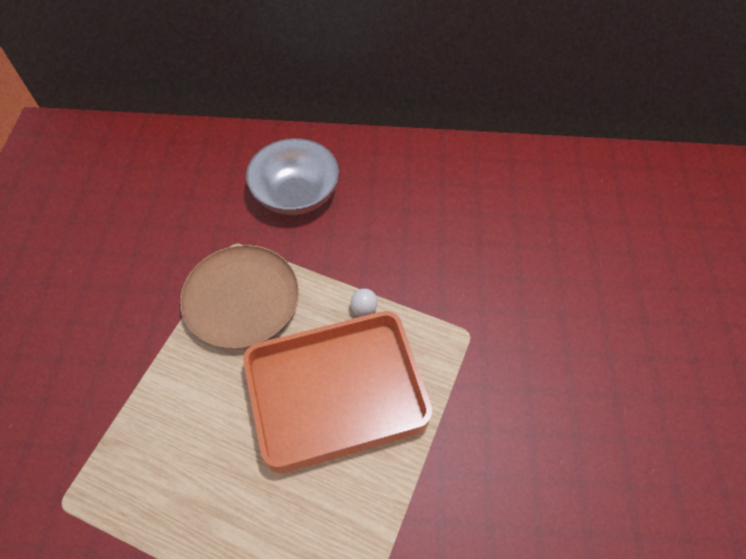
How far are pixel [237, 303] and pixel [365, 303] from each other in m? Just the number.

0.179

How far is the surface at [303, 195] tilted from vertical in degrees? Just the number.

90

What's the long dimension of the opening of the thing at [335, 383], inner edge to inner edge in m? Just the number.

0.192

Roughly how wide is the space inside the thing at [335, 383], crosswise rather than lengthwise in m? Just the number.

0.144

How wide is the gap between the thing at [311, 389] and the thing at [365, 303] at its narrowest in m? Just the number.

0.008

